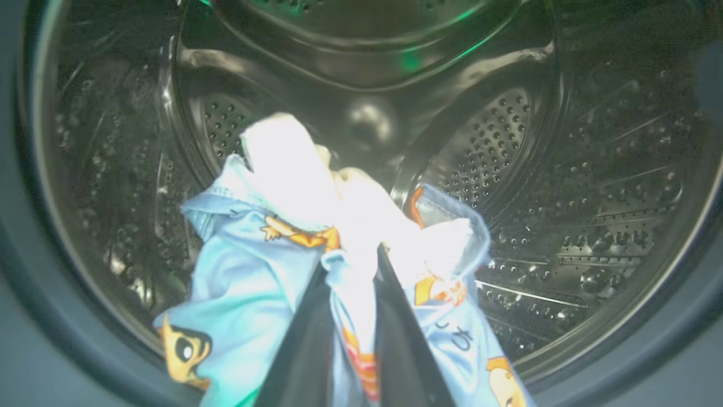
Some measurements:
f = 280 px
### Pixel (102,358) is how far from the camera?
0.14 metres

